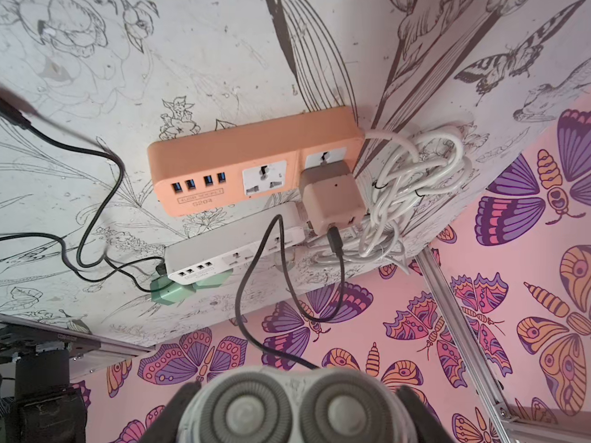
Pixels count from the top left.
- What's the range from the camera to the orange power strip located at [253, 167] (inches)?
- 8.9 inches
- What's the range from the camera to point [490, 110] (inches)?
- 12.8 inches
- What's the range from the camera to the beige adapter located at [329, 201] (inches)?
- 9.3 inches
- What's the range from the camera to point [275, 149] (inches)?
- 8.8 inches
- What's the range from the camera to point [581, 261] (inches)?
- 17.5 inches
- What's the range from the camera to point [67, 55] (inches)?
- 6.1 inches
